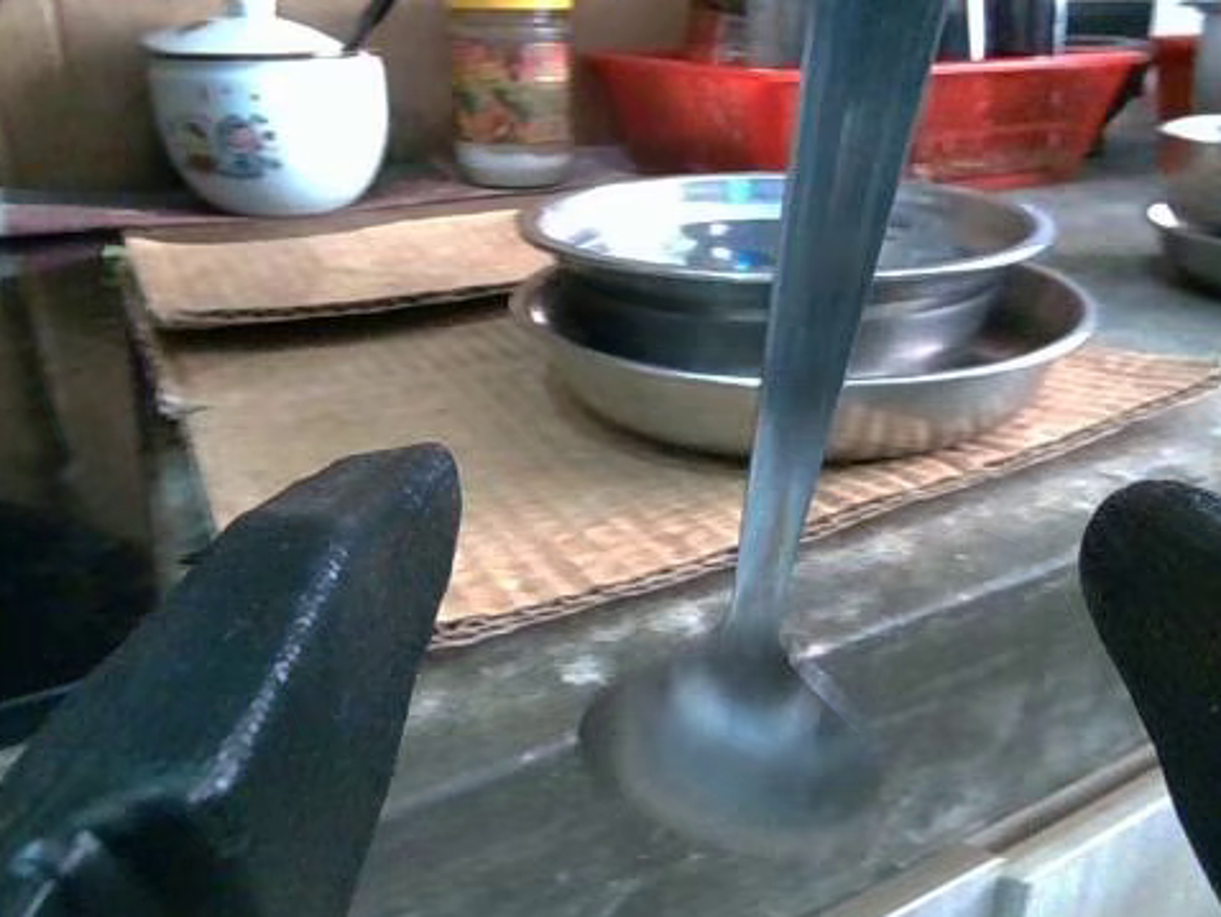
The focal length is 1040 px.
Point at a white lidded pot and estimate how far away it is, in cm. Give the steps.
Location: (264, 118)
Edges: (153, 115), (387, 91)
Size in the image = sqrt((387 - 153)**2 + (115 - 91)**2) = 235 px
Physical size ~ 12.0 cm
Distance from the camera = focal length * physical size / size in the image = 1040 * 12.0 / 235 = 53.1 cm
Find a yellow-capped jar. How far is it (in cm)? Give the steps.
Location: (512, 75)
Edges: (454, 86), (574, 84)
Size in the image = sqrt((574 - 454)**2 + (86 - 84)**2) = 120 px
Physical size ~ 7.3 cm
Distance from the camera = focal length * physical size / size in the image = 1040 * 7.3 / 120 = 63.3 cm
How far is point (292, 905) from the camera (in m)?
0.064
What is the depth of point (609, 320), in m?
0.274
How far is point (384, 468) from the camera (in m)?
0.092
